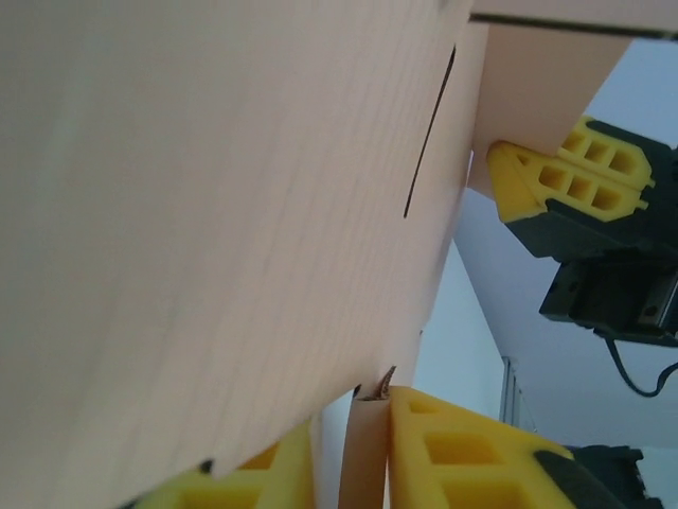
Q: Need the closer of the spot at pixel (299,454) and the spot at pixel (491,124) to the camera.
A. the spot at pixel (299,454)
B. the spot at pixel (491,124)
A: A. the spot at pixel (299,454)
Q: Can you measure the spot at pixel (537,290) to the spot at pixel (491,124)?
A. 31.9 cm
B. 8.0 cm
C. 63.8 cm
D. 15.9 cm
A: C. 63.8 cm
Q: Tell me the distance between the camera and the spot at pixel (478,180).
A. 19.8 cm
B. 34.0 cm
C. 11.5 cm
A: A. 19.8 cm
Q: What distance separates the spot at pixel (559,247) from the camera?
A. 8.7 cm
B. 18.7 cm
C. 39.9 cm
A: B. 18.7 cm
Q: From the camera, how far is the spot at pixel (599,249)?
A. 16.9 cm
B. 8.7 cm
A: A. 16.9 cm
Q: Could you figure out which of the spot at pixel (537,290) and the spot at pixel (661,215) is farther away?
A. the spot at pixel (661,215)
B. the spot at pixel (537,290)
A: B. the spot at pixel (537,290)
